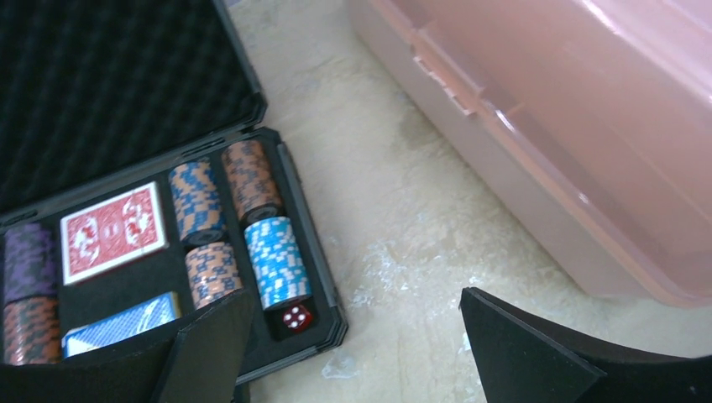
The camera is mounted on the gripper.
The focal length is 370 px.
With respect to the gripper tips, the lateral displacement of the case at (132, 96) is 20.7cm left.
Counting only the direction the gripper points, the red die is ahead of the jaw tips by 7.0cm.
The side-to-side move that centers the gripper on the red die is 4.8cm left.
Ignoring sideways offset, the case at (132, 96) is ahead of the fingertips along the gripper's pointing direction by 23.3cm.
